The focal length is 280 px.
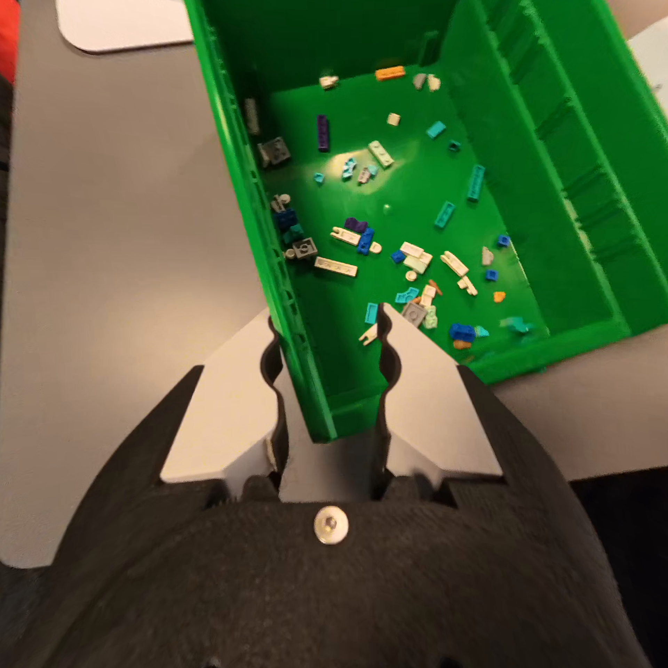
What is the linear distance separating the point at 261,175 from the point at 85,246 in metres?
0.146

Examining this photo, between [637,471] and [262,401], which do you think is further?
[637,471]

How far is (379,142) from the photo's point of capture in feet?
0.778

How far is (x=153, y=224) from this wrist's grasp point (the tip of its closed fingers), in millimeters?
173

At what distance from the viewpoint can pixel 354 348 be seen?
0.693 feet

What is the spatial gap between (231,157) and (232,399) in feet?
0.363

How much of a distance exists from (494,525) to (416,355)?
0.173 feet

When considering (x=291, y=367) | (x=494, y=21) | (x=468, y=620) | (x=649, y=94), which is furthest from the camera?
(x=494, y=21)

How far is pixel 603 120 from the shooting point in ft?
0.523

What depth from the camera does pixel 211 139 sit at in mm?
234

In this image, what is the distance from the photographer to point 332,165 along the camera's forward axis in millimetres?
231

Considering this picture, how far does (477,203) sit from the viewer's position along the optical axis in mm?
235

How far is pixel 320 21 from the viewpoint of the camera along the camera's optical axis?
0.200 meters

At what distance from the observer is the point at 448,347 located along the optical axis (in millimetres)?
217

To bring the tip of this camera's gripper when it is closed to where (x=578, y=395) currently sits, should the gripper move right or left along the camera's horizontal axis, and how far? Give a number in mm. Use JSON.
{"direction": "right", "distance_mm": 192}

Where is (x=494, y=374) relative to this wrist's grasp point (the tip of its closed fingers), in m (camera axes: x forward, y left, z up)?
(0.008, -0.092, -0.038)

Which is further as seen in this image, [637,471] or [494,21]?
[637,471]

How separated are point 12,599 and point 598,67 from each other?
139.3 centimetres

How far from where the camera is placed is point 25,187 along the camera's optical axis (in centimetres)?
21.9

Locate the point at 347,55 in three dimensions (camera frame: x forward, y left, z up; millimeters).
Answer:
(227, -11, 225)

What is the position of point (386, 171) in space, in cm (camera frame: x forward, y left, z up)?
(23.4, -4.4, 13.6)

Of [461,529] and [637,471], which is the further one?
[637,471]

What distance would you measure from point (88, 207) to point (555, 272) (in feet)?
1.175

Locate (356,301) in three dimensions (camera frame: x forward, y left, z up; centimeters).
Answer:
(21.6, -1.7, 2.5)

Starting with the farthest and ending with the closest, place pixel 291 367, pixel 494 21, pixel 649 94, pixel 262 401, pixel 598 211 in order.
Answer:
1. pixel 494 21
2. pixel 598 211
3. pixel 649 94
4. pixel 291 367
5. pixel 262 401

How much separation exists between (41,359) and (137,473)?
0.217m

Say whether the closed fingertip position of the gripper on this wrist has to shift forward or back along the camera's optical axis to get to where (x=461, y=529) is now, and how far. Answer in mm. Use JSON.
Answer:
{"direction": "back", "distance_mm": 102}
